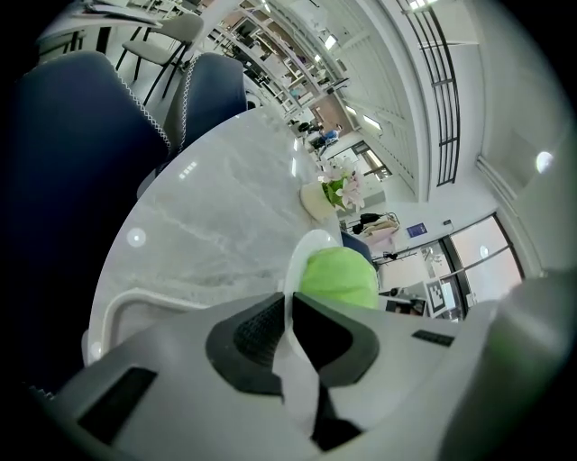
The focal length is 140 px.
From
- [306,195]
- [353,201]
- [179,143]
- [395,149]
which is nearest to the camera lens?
[179,143]

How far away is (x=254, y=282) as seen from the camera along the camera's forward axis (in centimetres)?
19.8

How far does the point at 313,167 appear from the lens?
2.409 feet

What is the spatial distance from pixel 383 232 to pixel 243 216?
3517 millimetres

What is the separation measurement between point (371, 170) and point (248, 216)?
577.7 cm

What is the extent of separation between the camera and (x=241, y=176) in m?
0.25

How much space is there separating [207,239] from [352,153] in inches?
255.71

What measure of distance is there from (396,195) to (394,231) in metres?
1.39

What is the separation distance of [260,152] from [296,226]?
0.22m

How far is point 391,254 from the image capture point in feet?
8.50

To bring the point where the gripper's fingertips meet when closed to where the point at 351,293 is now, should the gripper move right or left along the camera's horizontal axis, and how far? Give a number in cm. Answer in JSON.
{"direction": "right", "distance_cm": 5.1}

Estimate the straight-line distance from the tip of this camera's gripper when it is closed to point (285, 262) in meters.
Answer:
0.16

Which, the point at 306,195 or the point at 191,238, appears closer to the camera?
the point at 191,238

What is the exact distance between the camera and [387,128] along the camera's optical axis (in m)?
2.98

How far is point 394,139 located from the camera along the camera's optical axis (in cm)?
301.0

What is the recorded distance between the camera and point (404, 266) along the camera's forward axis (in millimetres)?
2721

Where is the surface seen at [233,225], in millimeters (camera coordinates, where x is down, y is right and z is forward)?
(-6, -84, 203)

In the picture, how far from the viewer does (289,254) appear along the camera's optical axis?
29.4 centimetres

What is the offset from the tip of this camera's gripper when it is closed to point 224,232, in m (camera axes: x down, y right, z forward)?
(-0.048, -0.098, 0.077)

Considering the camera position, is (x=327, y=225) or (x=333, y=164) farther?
(x=327, y=225)

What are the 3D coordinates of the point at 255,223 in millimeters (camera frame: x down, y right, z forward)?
(-10, -58, 243)

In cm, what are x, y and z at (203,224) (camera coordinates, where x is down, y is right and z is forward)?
(-0.6, -11.1, 16.4)

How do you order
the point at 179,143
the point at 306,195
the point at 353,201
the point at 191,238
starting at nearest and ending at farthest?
1. the point at 191,238
2. the point at 179,143
3. the point at 353,201
4. the point at 306,195

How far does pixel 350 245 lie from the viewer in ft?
3.00

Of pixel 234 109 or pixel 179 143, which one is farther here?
pixel 234 109

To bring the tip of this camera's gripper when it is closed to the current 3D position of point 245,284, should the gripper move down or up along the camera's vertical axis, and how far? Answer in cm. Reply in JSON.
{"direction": "down", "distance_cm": 2.6}

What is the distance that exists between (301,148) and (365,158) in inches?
227.01
